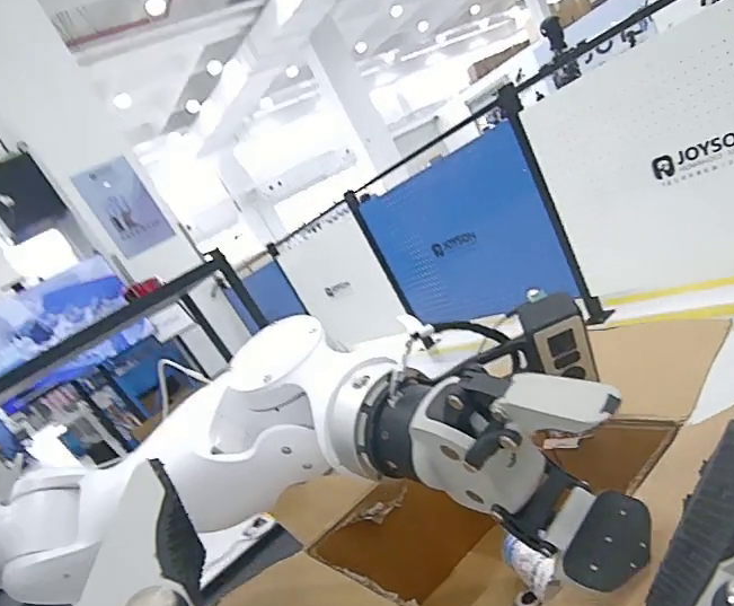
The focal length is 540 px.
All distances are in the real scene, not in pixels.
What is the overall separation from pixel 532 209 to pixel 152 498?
2774 millimetres

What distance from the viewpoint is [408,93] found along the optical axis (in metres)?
6.551

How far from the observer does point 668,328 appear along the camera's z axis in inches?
18.96

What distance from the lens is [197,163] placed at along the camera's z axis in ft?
20.395

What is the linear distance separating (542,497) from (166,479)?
23.1cm

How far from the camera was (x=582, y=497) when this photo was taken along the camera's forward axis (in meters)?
0.280

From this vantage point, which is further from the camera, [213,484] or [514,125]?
[514,125]

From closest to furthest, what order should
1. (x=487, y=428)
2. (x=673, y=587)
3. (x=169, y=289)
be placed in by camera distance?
(x=673, y=587)
(x=487, y=428)
(x=169, y=289)

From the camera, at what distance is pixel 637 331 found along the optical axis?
509 millimetres

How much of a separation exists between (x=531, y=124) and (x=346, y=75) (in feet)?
13.827

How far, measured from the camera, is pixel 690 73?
6.289ft

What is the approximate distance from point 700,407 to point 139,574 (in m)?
1.852

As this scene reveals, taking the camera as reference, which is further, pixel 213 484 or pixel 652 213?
pixel 652 213

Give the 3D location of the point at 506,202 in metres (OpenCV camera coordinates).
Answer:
(0.688, -0.479, 2.800)

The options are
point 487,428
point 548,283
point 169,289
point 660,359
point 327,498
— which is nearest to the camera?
point 487,428

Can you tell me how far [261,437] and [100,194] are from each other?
426.9 cm

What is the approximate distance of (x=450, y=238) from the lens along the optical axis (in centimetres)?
321.9

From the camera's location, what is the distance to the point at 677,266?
7.529ft

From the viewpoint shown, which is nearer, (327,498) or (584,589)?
(584,589)

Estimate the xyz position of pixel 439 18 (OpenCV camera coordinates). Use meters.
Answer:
(0.785, -3.058, 6.487)

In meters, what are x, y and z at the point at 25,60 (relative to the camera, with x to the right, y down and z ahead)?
(-2.121, -1.479, 4.004)

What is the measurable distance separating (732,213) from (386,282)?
224.2 cm

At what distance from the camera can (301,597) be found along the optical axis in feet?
1.445
